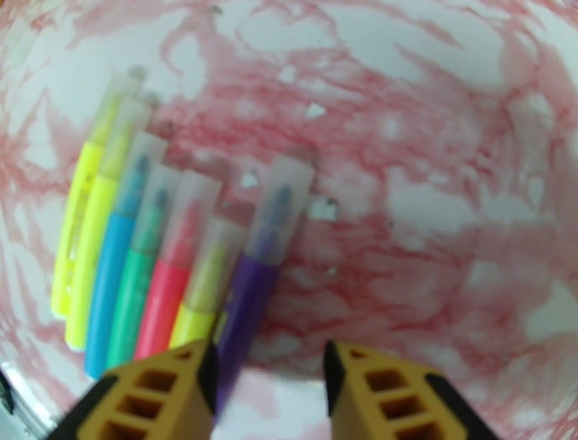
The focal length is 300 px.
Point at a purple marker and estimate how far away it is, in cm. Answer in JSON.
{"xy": [284, 199], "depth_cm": 10.8}
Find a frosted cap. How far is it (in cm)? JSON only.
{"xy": [147, 150], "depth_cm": 11.9}
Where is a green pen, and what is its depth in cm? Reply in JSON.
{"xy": [163, 181], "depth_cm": 11.6}
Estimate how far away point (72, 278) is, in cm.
12.1
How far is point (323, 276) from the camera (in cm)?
10.9
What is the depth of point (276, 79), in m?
0.114
